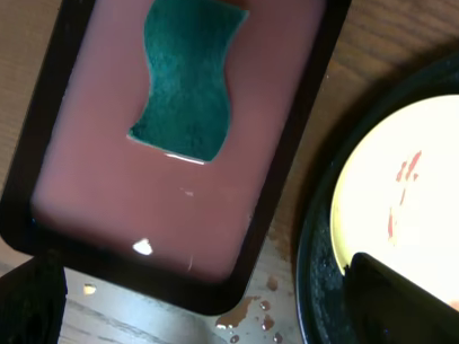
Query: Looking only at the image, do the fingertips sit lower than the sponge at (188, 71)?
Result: yes
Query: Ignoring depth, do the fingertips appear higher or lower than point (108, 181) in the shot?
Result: lower
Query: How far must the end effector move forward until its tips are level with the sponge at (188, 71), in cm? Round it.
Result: roughly 19 cm
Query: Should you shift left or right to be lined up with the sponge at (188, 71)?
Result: left
